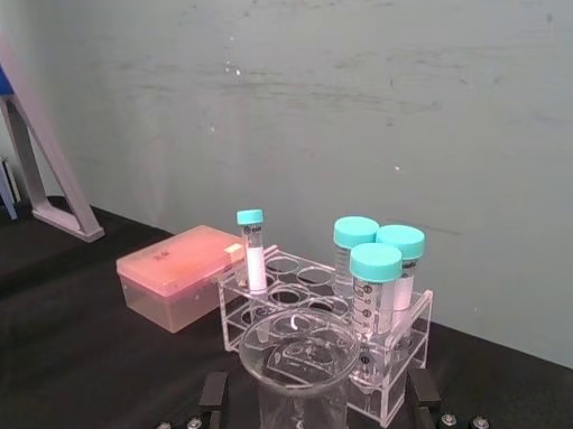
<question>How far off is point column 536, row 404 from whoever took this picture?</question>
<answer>32.0 centimeters</answer>
